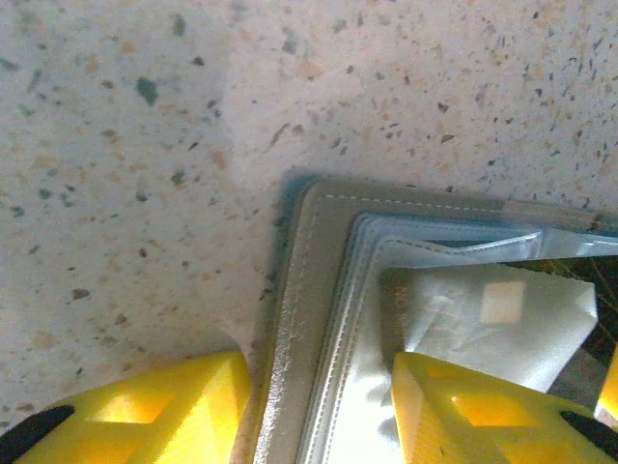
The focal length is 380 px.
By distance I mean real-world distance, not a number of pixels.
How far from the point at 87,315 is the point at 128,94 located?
0.141ft

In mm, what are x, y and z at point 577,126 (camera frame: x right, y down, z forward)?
(78, -30, 107)

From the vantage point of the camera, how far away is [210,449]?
7.3cm

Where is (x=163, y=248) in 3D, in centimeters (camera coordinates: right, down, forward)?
(-2.9, 0.3, 7.4)

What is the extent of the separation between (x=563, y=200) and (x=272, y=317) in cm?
9.7

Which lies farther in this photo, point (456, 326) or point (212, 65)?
point (456, 326)

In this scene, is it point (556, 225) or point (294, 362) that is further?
point (556, 225)

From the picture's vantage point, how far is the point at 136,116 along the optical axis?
0.065m

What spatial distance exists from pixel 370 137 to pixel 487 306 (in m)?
0.059

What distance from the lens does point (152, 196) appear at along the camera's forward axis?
0.070m

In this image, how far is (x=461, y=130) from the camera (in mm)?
92

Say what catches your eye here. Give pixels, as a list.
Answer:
- clear inner sleeve (463, 310)

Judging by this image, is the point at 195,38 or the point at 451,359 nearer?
the point at 195,38

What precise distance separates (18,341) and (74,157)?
1.46 inches

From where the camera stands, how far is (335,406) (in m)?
0.098

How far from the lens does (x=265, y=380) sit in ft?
0.308

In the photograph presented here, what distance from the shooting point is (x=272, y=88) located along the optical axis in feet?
0.236

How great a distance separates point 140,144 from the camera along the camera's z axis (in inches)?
2.62
